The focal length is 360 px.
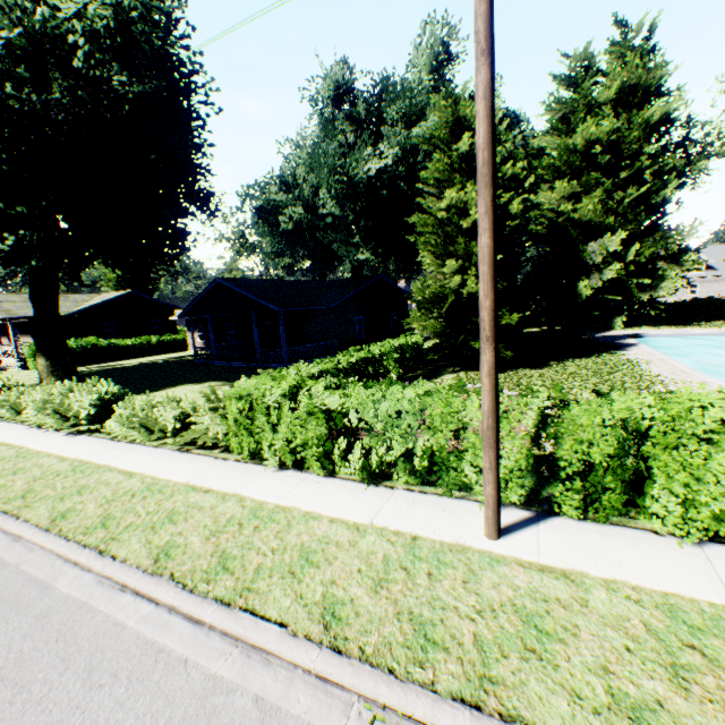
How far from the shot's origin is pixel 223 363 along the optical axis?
25.2 m

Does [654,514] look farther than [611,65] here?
No

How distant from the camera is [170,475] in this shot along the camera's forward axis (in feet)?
24.7

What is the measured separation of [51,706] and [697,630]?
584 centimetres

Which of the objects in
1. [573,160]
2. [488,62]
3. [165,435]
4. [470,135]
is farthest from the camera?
[573,160]

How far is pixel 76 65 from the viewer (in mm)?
12594

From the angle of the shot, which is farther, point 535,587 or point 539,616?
point 535,587

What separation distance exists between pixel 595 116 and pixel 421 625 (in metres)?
39.2

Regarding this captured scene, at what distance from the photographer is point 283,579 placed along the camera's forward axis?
4344 mm

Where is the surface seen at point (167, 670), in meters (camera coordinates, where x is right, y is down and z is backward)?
(-1.85, 2.91, -3.44)

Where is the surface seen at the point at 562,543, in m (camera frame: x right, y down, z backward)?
(2.57, 2.32, -4.66)

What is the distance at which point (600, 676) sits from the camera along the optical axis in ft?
9.84

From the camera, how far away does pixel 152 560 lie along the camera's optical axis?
191 inches

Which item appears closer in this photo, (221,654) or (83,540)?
(221,654)

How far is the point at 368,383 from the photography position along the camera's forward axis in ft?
23.9

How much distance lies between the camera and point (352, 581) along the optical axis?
4.23 m

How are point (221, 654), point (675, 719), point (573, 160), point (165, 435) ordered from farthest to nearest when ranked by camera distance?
point (573, 160) > point (165, 435) > point (221, 654) > point (675, 719)

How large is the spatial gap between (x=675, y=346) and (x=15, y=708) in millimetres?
35262

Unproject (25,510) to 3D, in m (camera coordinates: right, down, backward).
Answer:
(-6.00, 2.63, -6.45)

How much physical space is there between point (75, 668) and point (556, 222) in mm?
38105

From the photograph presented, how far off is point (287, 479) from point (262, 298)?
1620 cm

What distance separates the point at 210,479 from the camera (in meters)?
7.19

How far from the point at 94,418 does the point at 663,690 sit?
13373 millimetres
